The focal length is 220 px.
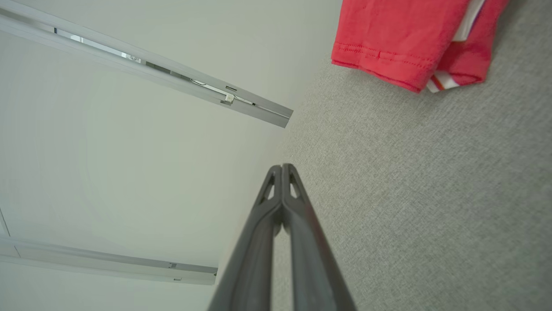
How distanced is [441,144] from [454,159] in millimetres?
14

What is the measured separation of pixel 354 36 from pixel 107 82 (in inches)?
26.63

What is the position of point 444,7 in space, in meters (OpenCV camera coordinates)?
(0.102, -0.090, 0.125)

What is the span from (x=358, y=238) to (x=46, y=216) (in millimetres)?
1203

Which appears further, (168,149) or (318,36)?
(168,149)

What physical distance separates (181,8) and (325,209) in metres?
0.588

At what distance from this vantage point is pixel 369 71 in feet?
0.656

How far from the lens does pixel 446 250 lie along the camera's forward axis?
128 mm

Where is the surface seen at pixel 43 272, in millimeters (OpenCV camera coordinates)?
(-1152, 578, 999)

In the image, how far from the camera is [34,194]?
764mm

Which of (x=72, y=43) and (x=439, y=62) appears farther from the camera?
(x=72, y=43)

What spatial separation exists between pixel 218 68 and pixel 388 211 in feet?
1.967

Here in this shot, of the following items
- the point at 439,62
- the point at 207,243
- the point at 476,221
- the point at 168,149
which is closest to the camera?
the point at 476,221

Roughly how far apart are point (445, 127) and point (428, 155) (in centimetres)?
2.2

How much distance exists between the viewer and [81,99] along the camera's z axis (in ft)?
1.974

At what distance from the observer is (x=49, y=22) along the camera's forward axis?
0.480m

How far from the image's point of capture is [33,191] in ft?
2.473

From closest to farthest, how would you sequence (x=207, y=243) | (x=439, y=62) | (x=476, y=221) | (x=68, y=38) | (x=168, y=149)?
(x=476, y=221) < (x=439, y=62) < (x=68, y=38) < (x=168, y=149) < (x=207, y=243)

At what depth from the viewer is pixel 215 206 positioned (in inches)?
37.77

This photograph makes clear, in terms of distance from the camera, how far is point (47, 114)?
60.8cm

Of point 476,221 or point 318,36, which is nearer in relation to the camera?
point 476,221

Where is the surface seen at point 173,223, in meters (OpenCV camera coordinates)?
(-0.463, 0.310, 0.979)

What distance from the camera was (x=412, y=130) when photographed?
16.7 centimetres
